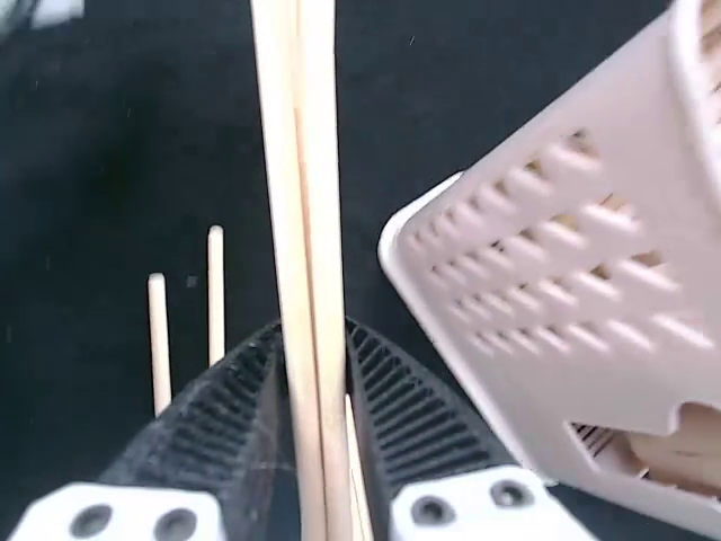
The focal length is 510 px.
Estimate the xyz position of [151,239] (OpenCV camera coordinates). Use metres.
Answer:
(-0.083, -0.010, 0.210)

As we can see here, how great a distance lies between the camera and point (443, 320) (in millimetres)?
220

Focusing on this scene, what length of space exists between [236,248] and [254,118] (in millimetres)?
60

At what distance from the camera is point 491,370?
0.685 feet

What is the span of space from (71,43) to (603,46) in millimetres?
270

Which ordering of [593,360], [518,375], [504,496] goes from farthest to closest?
[518,375], [593,360], [504,496]

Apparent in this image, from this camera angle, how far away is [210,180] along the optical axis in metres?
0.219

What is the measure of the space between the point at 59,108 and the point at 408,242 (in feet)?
0.501

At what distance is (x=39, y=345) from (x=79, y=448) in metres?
0.041

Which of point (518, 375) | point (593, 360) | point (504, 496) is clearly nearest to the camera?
point (504, 496)

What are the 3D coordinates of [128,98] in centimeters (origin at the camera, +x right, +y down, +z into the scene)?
(-9.5, -7.0, 21.7)

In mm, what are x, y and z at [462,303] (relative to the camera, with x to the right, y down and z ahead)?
(42, 15, 199)

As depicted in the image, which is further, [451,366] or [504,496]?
[451,366]

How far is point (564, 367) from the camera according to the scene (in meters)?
0.165

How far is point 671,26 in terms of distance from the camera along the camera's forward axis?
0.090m

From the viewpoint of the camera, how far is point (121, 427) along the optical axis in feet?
0.642

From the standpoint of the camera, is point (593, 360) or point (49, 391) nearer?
point (593, 360)

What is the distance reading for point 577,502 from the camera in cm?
23.4

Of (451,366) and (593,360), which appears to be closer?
(593,360)

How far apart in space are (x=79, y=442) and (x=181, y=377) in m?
0.042

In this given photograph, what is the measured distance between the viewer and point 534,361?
178 mm

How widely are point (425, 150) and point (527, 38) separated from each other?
0.303 ft

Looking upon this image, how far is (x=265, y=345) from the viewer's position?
117mm
